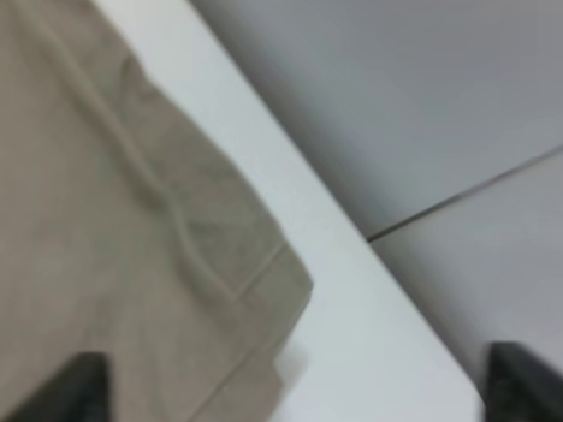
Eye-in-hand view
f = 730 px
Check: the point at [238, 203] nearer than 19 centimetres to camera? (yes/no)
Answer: No.
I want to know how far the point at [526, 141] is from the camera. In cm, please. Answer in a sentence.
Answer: The point at [526, 141] appears at a camera distance of 28.3 centimetres.
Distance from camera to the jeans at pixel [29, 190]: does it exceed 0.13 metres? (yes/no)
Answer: Yes.
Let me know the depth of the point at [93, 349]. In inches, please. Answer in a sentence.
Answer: The point at [93, 349] appears at a camera distance of 9.7 inches.
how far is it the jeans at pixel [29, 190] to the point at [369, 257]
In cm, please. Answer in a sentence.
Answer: The estimated distance from the point at [369, 257] to the jeans at pixel [29, 190] is 16.2 centimetres.
